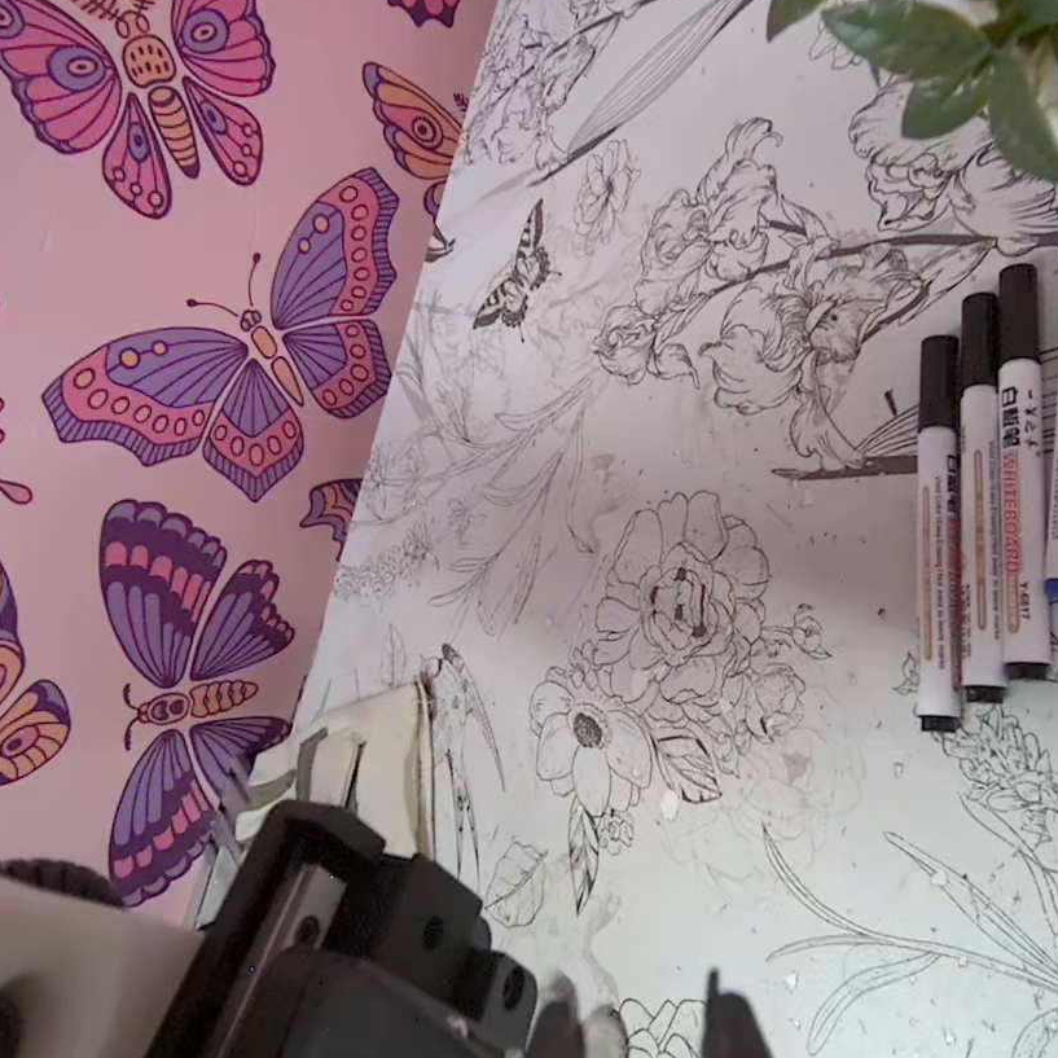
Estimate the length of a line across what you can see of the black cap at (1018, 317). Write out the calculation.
True span: about 3.3 cm
Edges: (1018, 263), (1018, 359)
Span in pixels = 359 - 263 = 96 px
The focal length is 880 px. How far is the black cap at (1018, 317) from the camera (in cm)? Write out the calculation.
Distance = focal length * true span / span in pixels = 880 * 3.3 / 96 = 30.2 cm
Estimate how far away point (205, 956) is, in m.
0.143
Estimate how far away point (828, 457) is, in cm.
36.7
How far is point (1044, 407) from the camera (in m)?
0.302
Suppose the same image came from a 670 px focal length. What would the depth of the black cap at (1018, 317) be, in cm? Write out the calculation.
Distance = focal length * true span / span in pixels = 670 * 3.3 / 96 = 23.0 cm
